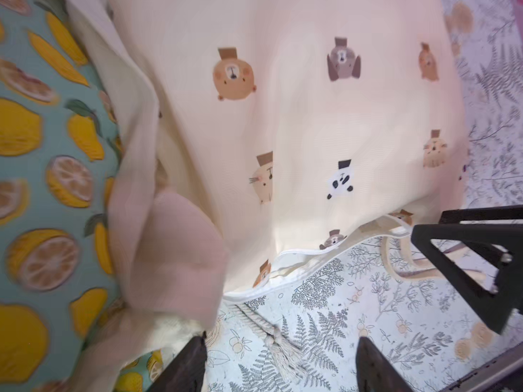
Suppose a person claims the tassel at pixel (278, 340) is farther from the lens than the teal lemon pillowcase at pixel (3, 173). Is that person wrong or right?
right
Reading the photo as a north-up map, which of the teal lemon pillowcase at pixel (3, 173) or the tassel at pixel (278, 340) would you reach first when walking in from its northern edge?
the teal lemon pillowcase
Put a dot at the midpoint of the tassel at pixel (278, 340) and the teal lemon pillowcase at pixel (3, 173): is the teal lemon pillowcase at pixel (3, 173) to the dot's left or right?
left
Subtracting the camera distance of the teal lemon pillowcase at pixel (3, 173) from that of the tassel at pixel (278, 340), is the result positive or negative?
positive
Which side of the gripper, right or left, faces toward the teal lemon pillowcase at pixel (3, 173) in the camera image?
left
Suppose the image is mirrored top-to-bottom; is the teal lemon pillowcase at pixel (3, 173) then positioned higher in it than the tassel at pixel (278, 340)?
no
